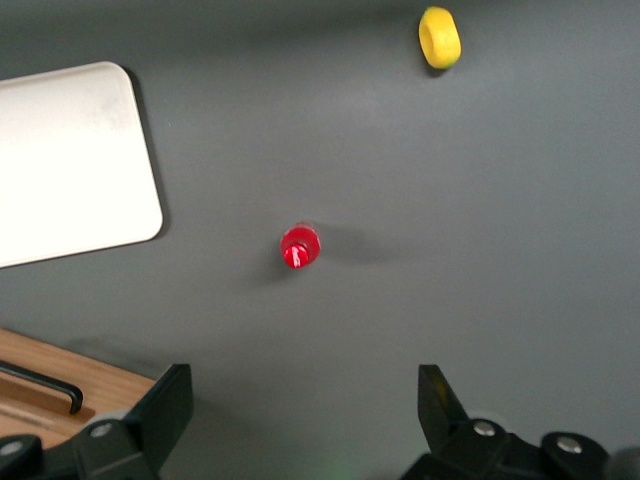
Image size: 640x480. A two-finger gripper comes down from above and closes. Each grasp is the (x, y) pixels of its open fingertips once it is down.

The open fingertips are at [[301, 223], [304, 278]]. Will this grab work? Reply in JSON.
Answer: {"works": true}

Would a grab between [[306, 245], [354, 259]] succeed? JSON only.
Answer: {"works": false, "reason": "finger_hits_object"}

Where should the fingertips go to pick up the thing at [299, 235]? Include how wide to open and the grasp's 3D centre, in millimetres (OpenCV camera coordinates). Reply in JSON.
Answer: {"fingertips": [[275, 242], [322, 256]], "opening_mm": 61, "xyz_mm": [-31, 11, 474]}

